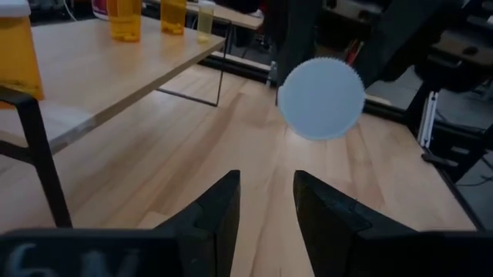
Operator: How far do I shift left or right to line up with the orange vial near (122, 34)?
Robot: Roughly 183 mm left.
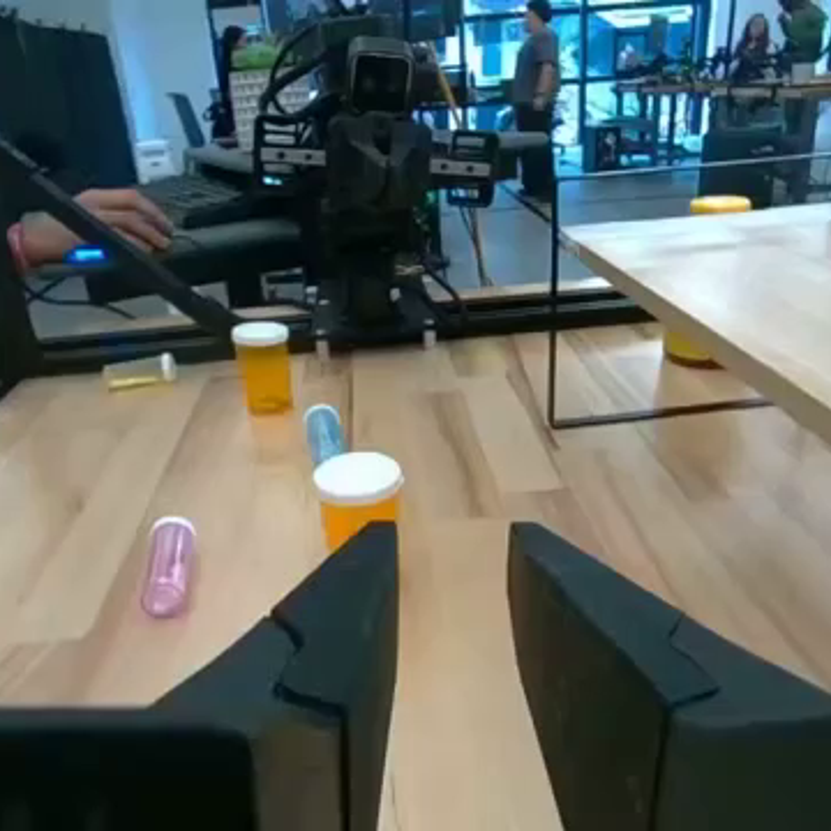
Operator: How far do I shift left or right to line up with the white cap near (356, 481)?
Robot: Roughly 28 mm left.
